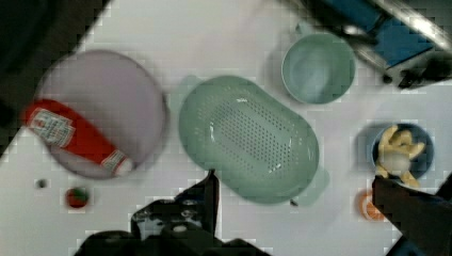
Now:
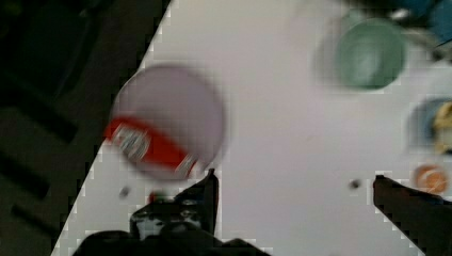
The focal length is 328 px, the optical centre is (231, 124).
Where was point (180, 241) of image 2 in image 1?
on the gripper
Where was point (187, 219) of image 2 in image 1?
on the gripper
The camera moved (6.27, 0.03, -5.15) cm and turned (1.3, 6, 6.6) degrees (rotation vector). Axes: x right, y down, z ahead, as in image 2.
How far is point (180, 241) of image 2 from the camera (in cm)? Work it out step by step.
Match in image 1: it moves with the camera, so can't triangulate
Depth ≈ 9.6 cm
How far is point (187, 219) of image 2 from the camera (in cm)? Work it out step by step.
Match in image 1: it moves with the camera, so can't triangulate
Depth ≈ 10.8 cm
